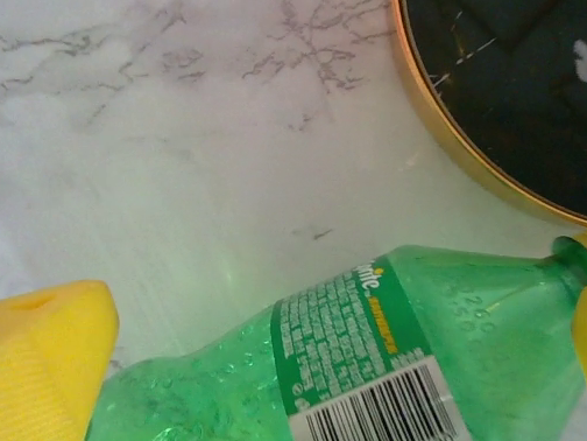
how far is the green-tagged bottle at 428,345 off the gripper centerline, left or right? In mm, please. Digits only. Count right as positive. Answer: 17
